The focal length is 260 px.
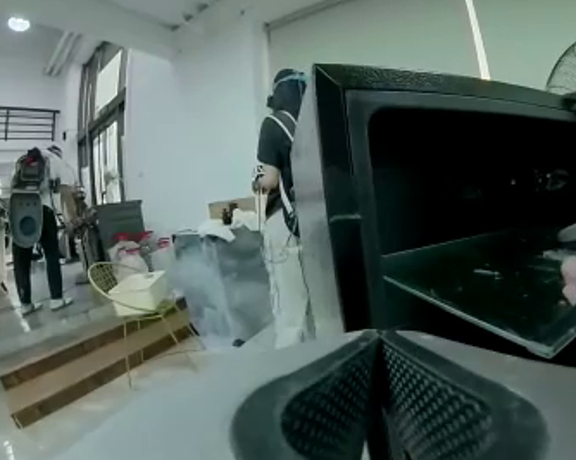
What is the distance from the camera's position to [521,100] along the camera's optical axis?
163mm

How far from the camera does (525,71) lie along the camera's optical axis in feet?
3.378

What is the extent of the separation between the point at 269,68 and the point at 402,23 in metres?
1.181

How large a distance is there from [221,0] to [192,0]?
282 mm

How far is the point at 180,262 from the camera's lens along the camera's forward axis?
6.800 ft

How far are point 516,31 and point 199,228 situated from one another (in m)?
2.563

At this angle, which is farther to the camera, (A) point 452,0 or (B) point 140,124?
(B) point 140,124

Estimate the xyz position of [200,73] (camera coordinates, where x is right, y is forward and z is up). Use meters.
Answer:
(-0.901, 2.297, 1.441)

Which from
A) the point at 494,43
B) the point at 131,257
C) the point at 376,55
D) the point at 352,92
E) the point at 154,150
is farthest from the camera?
the point at 154,150

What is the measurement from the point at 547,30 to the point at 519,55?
31.1cm

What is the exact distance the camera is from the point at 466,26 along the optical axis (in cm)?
116.9

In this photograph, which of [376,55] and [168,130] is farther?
[168,130]

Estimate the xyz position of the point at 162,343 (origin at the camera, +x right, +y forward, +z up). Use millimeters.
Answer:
(-923, 1857, -807)

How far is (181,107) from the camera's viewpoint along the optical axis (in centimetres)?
250.1

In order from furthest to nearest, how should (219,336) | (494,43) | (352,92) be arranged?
(219,336), (494,43), (352,92)

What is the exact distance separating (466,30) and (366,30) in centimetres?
74.7

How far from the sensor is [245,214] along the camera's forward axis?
1.950m

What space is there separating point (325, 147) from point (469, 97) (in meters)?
0.135

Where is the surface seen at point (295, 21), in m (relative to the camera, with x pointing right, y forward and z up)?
(-0.045, 1.876, 1.768)

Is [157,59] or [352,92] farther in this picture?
[157,59]

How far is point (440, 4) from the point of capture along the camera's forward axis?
1220 millimetres

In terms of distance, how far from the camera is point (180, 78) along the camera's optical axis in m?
2.469

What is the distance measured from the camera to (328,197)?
0.562 ft
